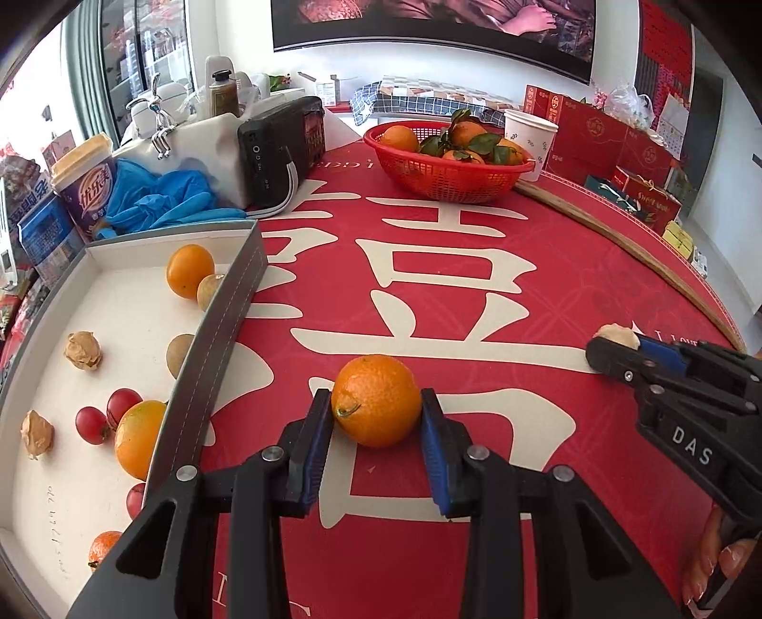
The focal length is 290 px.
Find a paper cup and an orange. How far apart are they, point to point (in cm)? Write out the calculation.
Paper cup: at (529, 138), depth ≈ 25.6 cm
Orange: at (376, 399), depth ≈ 9.5 cm
Offset across the image ≈ 30.4 cm
Depth offset = 25.6 − 9.5 = 16.1 cm
Total distance = √(offset across the image² + depth offset²) = √(30.4² + 16.1²) = 34.4 cm
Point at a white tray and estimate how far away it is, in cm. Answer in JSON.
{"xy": [224, 324], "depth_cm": 13.8}
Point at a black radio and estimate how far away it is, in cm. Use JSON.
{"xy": [281, 148], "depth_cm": 19.1}
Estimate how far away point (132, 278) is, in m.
0.182
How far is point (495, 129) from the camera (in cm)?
106.5
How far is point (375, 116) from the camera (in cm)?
116.1
